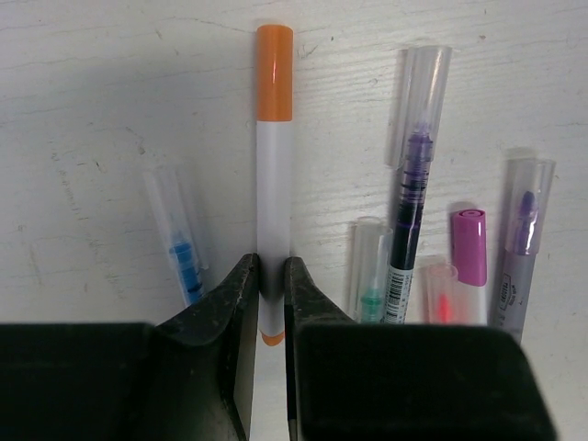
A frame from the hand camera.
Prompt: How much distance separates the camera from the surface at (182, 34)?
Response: Depth: 4.8 in.

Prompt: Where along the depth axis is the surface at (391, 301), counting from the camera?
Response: Estimated at 6.0 in.

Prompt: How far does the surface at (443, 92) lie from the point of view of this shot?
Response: 5.2 in.

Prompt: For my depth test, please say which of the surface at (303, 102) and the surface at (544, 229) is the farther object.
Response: The surface at (544, 229) is farther.

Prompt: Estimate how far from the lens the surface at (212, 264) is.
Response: It's roughly 5.9 in from the lens.

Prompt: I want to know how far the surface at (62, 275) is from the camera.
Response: It's about 5.8 in away.

